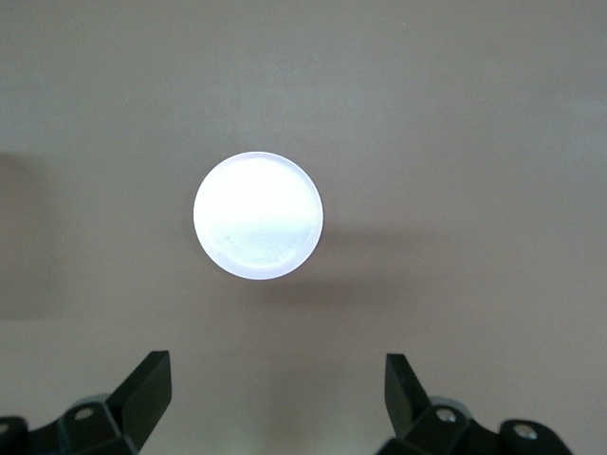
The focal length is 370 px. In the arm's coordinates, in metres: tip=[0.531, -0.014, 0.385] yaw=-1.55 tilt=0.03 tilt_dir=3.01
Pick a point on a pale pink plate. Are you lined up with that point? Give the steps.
Pale pink plate: pixel (258, 216)
Spot straight below the gripper: (297, 231)
Gap right in the image: about -0.057 m
Gap up in the image: about 0.021 m
Image right, in the arm's axes = (cos(yaw), sin(yaw)) = (cos(-1.55), sin(-1.55)) = (0.021, -1.000)
Image up, in the arm's axes = (-sin(yaw), cos(yaw)) = (1.000, 0.021)
Move = gap right * image right + gap up * image up = -0.057 * (0.021, -1.000) + 0.021 * (1.000, 0.021) = (0.020, 0.057) m
New position = tip + move = (0.531, -0.014) + (0.020, 0.057) = (0.551, 0.043) m
Distance to move = sqrt(0.020^2 + 0.057^2) = 0.060 m
Lined up (within 0.02 m)? 0.060 >= 0.02, so no
